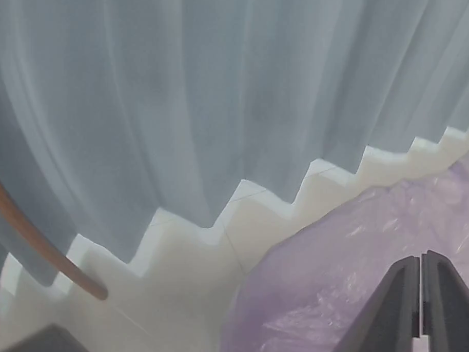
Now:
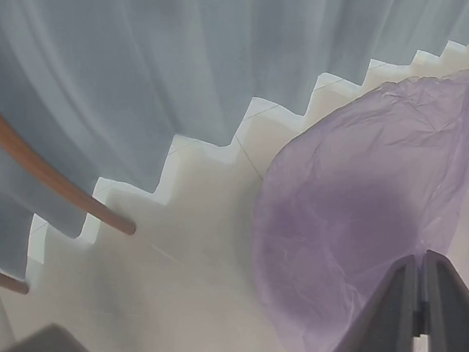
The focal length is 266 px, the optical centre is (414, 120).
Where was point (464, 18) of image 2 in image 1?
[462, 103]
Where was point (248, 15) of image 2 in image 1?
[241, 98]
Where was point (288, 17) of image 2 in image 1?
[280, 105]
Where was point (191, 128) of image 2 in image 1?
[174, 204]
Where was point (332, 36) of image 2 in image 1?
[328, 122]
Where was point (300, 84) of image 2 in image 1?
[290, 170]
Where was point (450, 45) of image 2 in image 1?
[448, 132]
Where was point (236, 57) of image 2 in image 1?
[226, 139]
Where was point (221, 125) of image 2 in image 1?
[204, 207]
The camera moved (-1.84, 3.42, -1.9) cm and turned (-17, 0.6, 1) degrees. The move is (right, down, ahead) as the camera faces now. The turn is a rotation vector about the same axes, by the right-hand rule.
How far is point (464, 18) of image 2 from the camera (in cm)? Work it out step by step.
Match in image 1: (462, 103)
Lens distortion: small
Without the rotation = (462, 103) rotated by (17, -0.6, -1) degrees = (461, 19)
Shift in x = 461 − 464 = -3 px, too small to triangulate
Depth ≈ 99.3 cm
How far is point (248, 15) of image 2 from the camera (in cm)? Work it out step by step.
Match in image 1: (241, 98)
Lens distortion: too large to triangulate
Depth ≈ 43.2 cm
